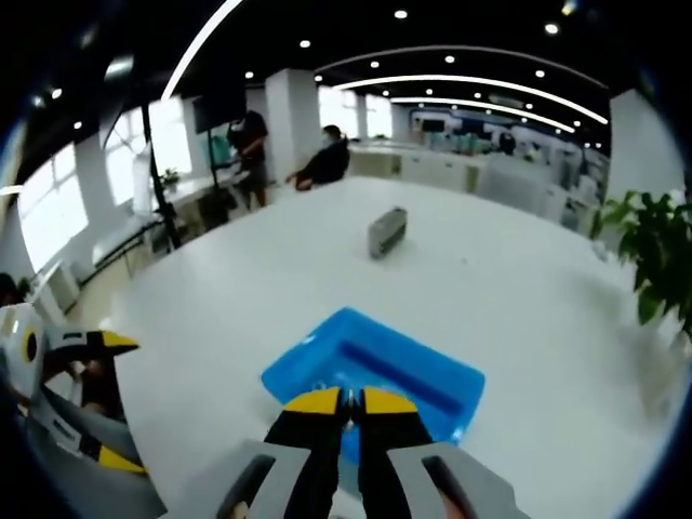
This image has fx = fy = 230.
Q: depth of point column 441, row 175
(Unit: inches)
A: The camera is 79.8 inches from point column 441, row 175.
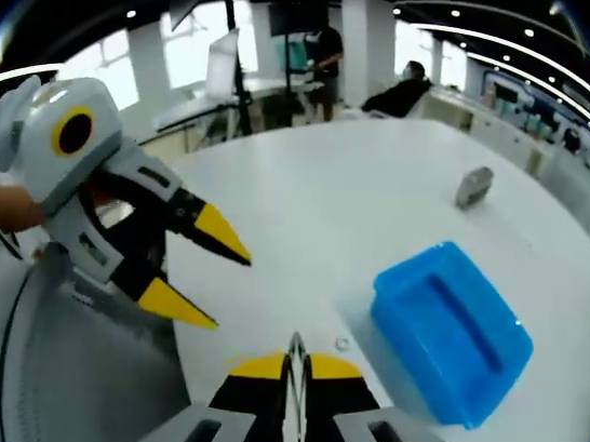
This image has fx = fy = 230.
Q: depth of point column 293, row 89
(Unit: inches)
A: The camera is 68.4 inches from point column 293, row 89.
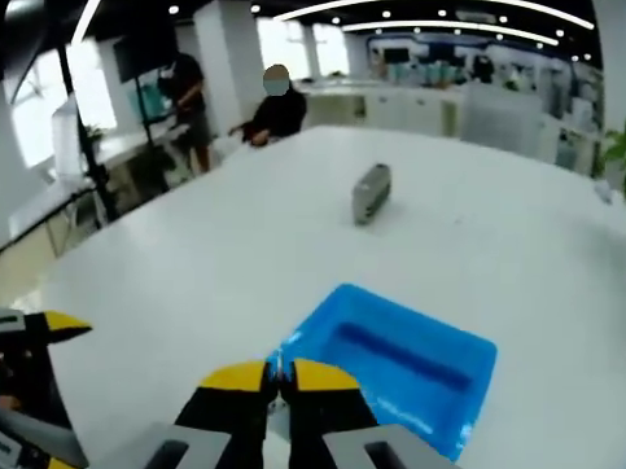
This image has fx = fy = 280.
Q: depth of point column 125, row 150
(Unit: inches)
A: The camera is 62.7 inches from point column 125, row 150.
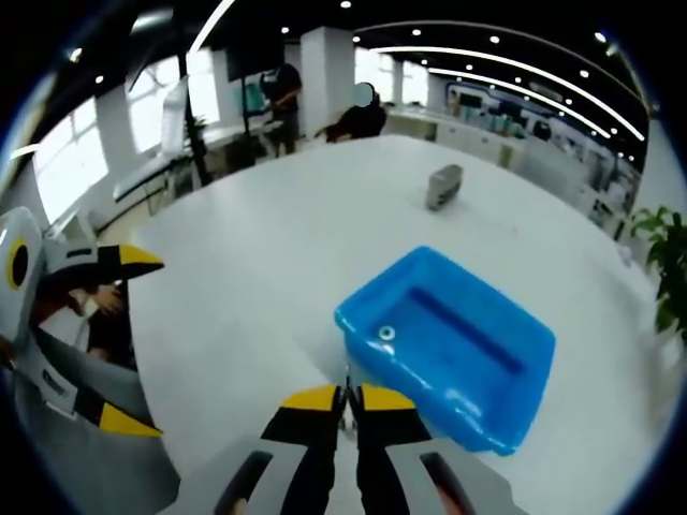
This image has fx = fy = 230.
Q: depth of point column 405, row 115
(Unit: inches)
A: The camera is 91.0 inches from point column 405, row 115.
